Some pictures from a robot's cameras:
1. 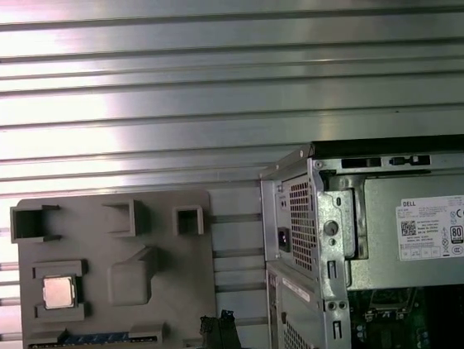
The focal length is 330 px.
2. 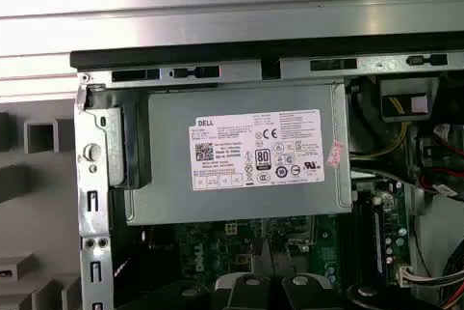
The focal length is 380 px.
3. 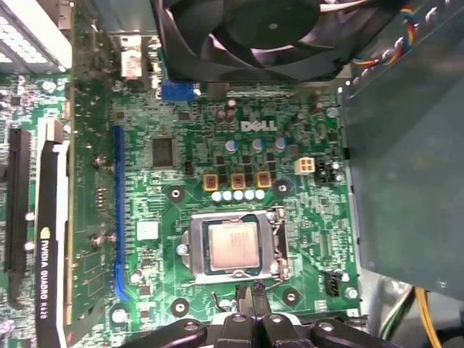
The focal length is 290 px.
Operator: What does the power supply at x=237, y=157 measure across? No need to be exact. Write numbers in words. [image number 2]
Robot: seventy-seven millimetres
